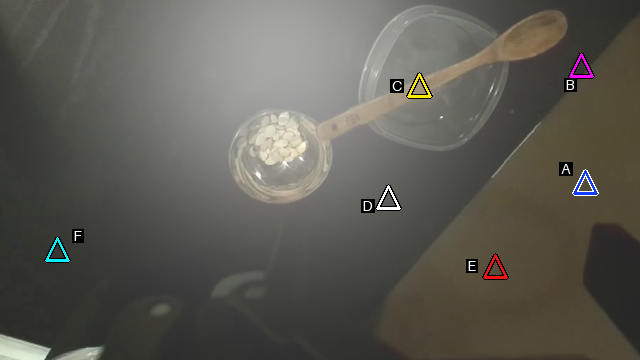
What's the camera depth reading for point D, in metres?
Around 0.758 m.
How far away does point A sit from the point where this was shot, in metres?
Around 0.649 m.
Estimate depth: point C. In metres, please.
Around 0.573 m.
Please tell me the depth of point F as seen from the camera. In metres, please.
Around 0.689 m.
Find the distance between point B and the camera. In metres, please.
Around 0.721 m.
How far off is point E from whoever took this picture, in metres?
Around 0.706 m.
